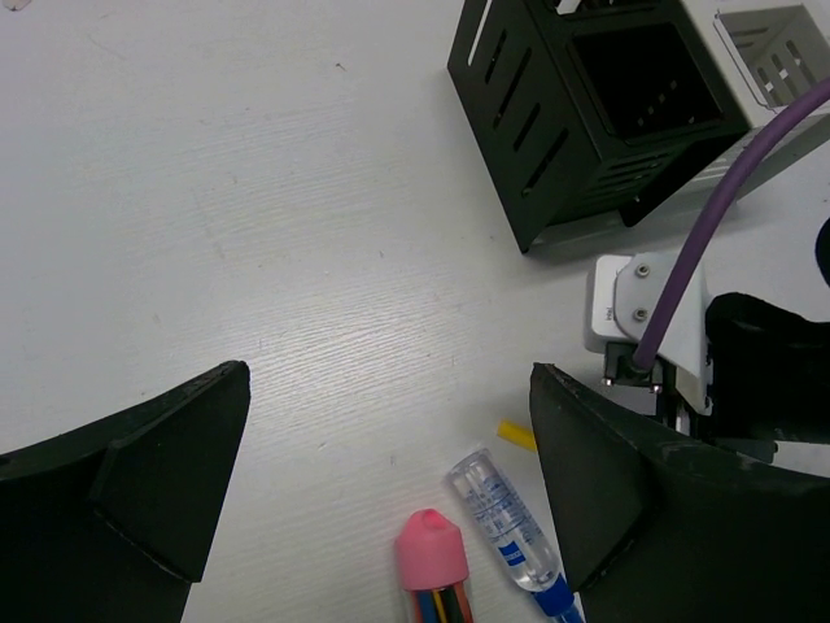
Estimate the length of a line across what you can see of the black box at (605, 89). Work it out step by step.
Real size ~ 16.8 cm
Opposite edges: (478, 141), (707, 49)
Size in pixels = sqrt((707 - 478)**2 + (141 - 49)**2) = 247 px
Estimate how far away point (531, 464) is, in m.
0.36
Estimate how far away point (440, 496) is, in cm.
34.4
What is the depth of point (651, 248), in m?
0.42
